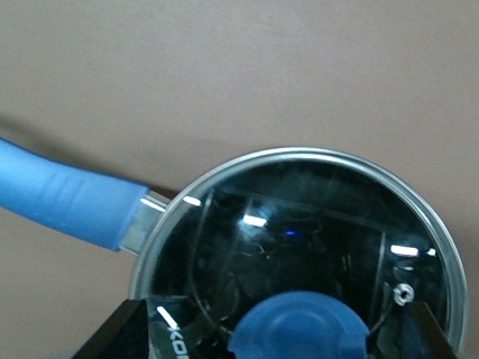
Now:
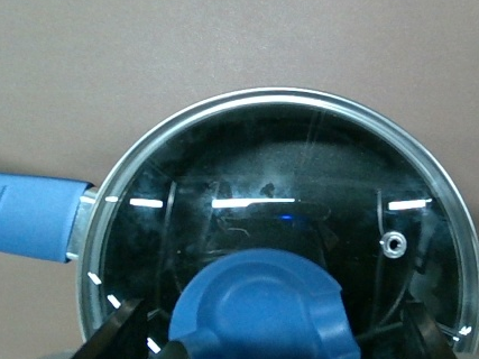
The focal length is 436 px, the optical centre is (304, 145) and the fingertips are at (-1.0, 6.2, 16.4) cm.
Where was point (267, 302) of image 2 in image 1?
[307, 332]
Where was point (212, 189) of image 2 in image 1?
[245, 204]
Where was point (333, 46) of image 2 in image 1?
[369, 98]
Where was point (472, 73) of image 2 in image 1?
[478, 146]
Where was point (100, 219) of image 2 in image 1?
[164, 226]
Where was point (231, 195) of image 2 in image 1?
[260, 214]
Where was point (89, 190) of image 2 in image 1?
[149, 194]
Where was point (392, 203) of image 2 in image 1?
[394, 246]
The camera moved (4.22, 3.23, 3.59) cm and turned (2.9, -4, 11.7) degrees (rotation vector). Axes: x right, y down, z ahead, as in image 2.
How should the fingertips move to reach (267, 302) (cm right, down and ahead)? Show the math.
In image 1: (307, 332)
Lens distortion: small
Corrected for the turn = (307, 332) rotated by (-2.9, 4, -11.7) degrees = (379, 352)
Parallax in x = 379 - 267 = 112 px
Pixels from centre = 379 - 304 = 75 px
Depth = (focal length · move right - pixels from centre · move ahead) / parallax = (436 · 4.22 - 75 · 3.59) / 112 = (1839.92 - 269.25) / 112 = 1570.67 / 112 = 14.0 cm
Right of the camera = (x - centre x) · depth / focal length = (267 - 304) · 14.0 / 436 = -1.2 cm
Down from the camera = (y - centre y) · depth / focal length = (302 - 145) · 14.0 / 436 = 5.0 cm
Offset = (right, down, depth) - fingertips = (-1.2, 5.0, 14.0) - (-1.0, 6.2, 16.4) = (-0.2, -1.2, -2.4) cm
Between the fingers? maybe
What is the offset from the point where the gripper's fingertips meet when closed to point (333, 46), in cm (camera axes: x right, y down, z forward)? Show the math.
In image 1: (369, 98)
Lens distortion: small
Corrected for the turn = (369, 98) rotated by (-2.9, 4, -11.7) degrees = (391, 104)
Parallax in x = 391 - 333 = 58 px
Pixels from centre = 391 - 304 = 87 px
Depth = (focal length · move right - pixels from centre · move ahead) / parallax = (436 · 4.22 - 87 · 3.59) / 58 = (1839.92 - 312.33) / 58 = 1527.59 / 58 = 26.3 cm
Right of the camera = (x - centre x) · depth / focal length = (333 - 304) · 26.3 / 436 = 1.7 cm
Down from the camera = (y - centre y) · depth / focal length = (46 - 145) · 26.3 / 436 = -6.0 cm
Offset = (right, down, depth) - fingertips = (1.7, -6.0, 26.3) - (-1.0, 6.2, 16.4) = (2.7, -12.2, 9.9) cm
Between the fingers? no
